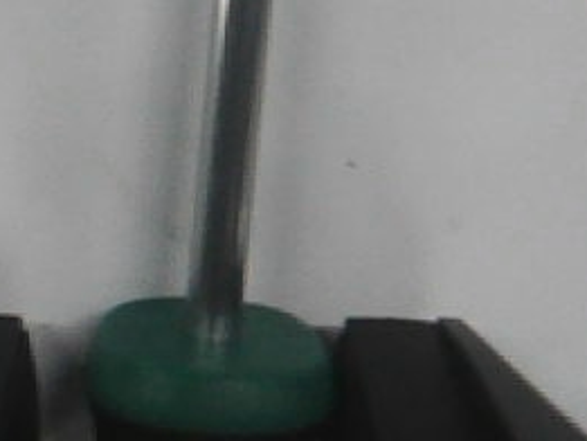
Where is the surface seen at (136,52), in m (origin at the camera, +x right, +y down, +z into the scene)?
(-0.017, -0.018, 0.118)

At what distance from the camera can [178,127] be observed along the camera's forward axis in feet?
0.40

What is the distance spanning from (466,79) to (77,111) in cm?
4.3

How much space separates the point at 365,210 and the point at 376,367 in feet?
0.07

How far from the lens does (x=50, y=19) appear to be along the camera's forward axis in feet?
0.38

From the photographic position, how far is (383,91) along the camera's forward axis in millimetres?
124

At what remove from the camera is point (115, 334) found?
0.11 metres

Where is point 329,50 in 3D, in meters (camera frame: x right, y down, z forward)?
(0.004, -0.019, 0.122)

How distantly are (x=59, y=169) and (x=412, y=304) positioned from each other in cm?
4.3

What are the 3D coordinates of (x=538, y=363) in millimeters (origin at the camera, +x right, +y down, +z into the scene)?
(28, 16, 136)

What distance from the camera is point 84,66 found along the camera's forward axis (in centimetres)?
11.8

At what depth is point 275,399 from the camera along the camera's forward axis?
0.11 meters

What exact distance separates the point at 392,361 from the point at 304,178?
0.93 inches

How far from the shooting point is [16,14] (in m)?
0.12

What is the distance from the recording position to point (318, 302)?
0.426 feet

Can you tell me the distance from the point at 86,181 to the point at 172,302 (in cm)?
1.6

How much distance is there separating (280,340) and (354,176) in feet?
0.07

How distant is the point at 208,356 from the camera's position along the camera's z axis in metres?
0.11
